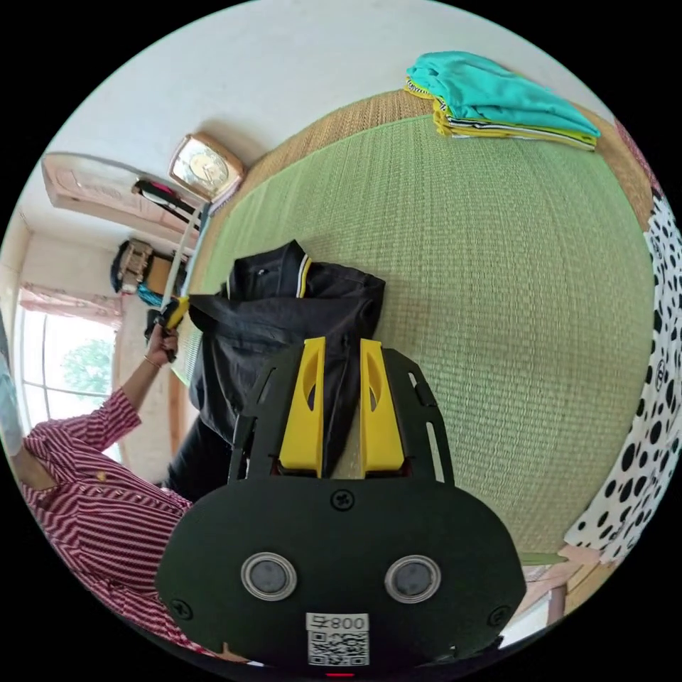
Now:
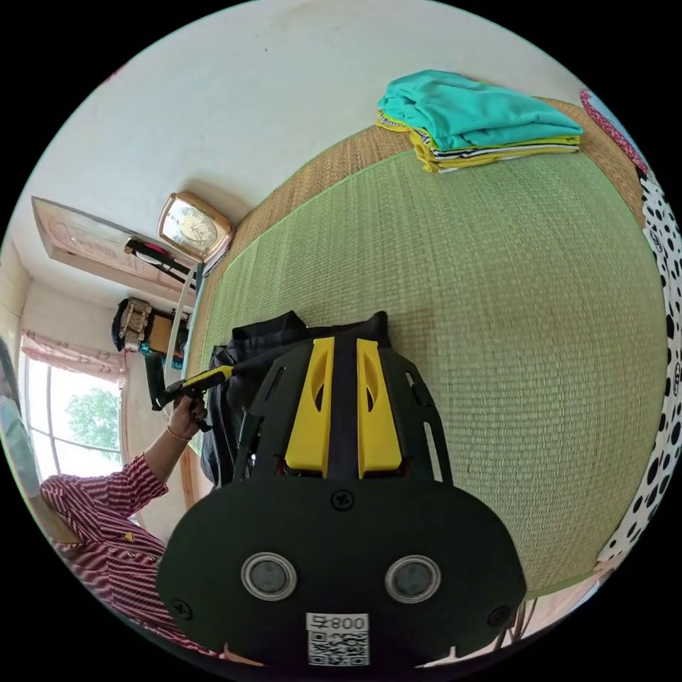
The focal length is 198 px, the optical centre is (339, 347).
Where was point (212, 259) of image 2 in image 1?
[219, 199]
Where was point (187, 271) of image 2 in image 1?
[193, 210]
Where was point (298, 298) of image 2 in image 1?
[302, 231]
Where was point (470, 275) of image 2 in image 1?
[462, 222]
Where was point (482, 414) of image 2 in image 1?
[456, 340]
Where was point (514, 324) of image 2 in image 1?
[496, 266]
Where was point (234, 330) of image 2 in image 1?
[236, 261]
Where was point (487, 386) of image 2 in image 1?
[464, 315]
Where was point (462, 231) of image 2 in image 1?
[461, 186]
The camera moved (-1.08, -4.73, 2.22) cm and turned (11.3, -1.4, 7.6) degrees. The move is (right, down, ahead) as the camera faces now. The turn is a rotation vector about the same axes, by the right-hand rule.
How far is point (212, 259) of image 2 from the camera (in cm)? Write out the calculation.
Match in image 1: (219, 199)
Lens distortion: too large to triangulate
Depth ≈ 75.9 cm
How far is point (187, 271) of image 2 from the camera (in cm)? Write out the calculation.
Match in image 1: (193, 210)
Lens distortion: too large to triangulate
Depth ≈ 88.1 cm
